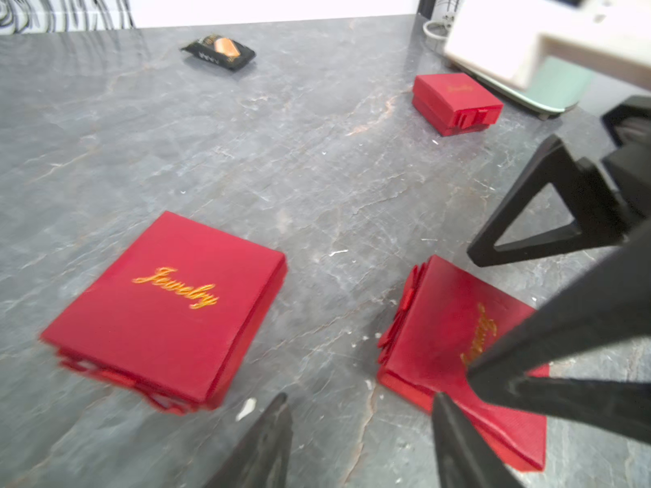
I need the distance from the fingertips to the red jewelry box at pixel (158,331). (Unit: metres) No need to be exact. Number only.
0.11

